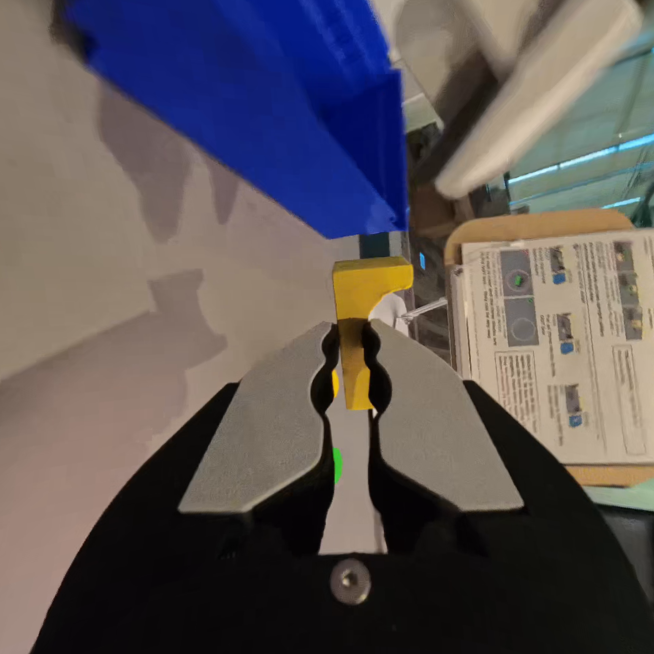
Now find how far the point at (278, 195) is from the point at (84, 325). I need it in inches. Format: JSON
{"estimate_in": 8.1}
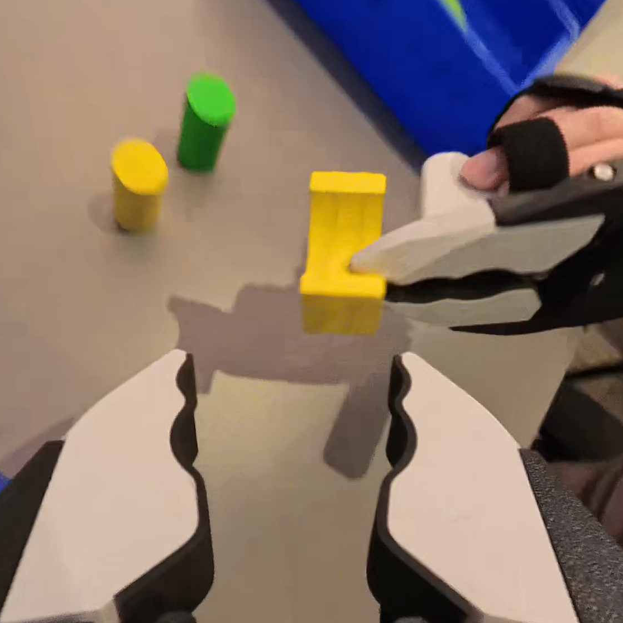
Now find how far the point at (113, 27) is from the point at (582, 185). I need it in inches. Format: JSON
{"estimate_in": 13.6}
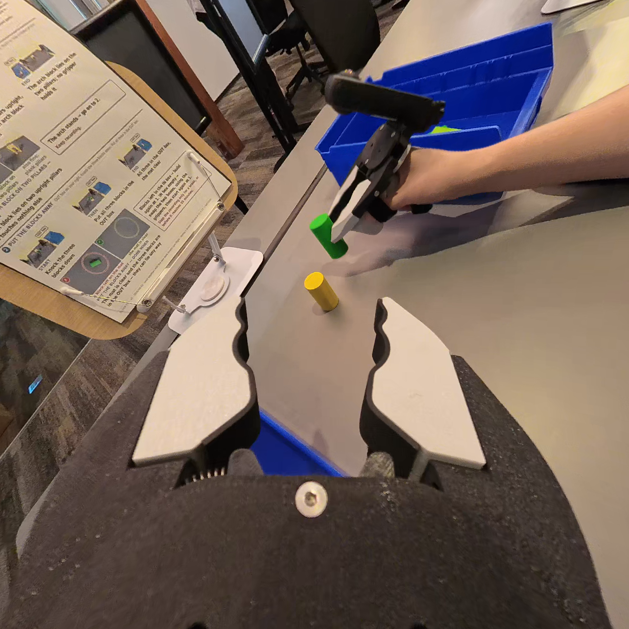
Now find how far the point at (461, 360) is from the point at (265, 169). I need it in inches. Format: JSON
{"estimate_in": 107.4}
